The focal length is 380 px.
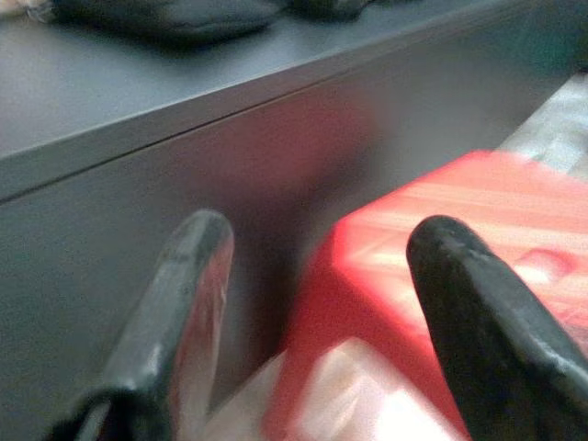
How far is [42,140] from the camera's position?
0.471ft

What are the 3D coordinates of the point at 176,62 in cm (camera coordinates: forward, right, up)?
(21.2, -6.8, 9.0)

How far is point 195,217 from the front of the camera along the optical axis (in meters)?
0.093

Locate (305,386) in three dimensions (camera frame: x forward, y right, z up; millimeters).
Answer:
(382, 9, -172)

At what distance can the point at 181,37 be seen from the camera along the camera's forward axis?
0.710 feet

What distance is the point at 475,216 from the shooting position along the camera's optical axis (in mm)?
329

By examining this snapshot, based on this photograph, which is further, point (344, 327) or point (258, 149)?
point (344, 327)

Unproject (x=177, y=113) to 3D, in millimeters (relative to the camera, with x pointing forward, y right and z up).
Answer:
(177, -56, 50)

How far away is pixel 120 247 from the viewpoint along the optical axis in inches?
7.37

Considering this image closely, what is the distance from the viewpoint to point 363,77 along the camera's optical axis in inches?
11.13

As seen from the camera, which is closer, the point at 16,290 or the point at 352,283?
the point at 16,290

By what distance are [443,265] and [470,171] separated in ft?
1.123

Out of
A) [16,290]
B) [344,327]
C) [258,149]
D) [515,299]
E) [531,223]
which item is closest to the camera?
[515,299]

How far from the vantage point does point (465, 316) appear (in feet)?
0.228

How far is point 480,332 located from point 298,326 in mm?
280

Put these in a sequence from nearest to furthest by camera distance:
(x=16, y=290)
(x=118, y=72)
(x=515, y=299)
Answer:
(x=515, y=299), (x=16, y=290), (x=118, y=72)

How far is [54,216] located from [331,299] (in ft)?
0.615

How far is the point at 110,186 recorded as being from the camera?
167 mm

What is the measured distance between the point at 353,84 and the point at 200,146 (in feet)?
0.452

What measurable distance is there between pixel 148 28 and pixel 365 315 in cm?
21.8

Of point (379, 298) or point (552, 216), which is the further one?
point (552, 216)

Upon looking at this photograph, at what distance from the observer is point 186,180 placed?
199mm

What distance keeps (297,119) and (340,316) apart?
0.143m
